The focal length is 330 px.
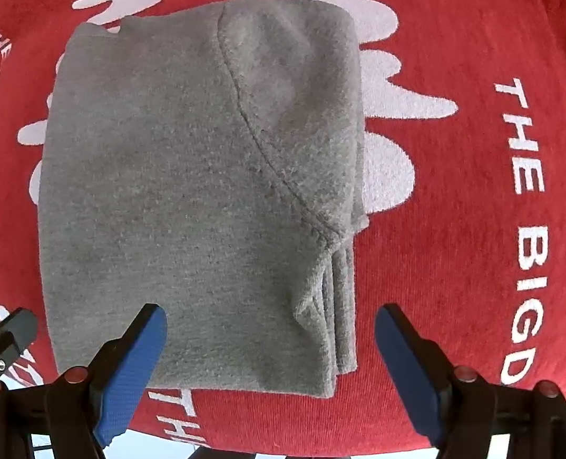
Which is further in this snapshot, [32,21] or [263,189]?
[32,21]

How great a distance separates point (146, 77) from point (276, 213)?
12.6 centimetres

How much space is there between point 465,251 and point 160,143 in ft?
0.722

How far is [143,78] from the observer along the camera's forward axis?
0.181m

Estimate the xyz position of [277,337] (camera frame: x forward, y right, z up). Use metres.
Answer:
(0.173, -0.003, -0.060)

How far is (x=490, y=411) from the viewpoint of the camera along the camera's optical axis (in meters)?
0.057

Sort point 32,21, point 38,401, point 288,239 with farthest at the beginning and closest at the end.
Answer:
point 32,21 > point 288,239 > point 38,401

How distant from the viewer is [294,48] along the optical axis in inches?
7.21

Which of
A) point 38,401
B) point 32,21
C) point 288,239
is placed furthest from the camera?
point 32,21

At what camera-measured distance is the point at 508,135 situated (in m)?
0.212

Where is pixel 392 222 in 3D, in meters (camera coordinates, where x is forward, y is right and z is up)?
(0.214, 0.076, 0.004)

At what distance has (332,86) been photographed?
0.582 ft

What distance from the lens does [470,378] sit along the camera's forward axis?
0.070m

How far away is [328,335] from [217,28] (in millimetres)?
203

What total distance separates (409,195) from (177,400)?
0.232 metres

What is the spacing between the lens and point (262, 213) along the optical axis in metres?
0.170

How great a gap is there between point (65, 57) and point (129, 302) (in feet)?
0.674

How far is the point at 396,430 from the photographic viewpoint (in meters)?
0.205

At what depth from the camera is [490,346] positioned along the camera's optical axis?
0.670 ft

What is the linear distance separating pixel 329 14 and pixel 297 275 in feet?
0.576

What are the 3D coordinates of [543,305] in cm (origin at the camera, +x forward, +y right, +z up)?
(20.2, 22.3, -6.6)

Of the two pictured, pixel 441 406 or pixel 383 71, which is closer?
pixel 441 406
